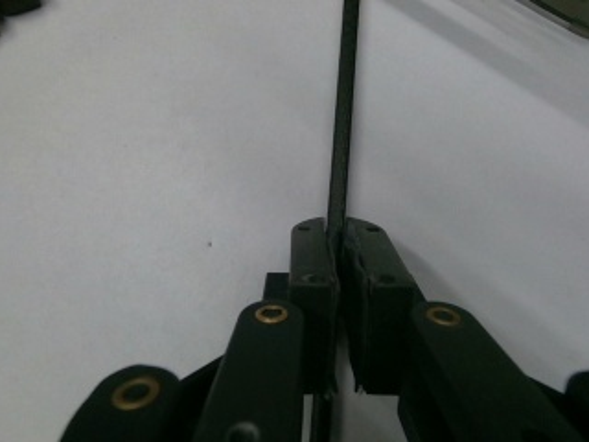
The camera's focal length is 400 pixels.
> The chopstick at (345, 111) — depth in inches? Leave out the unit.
5.0
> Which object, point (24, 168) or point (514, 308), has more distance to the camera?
point (24, 168)
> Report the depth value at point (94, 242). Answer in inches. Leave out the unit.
4.6
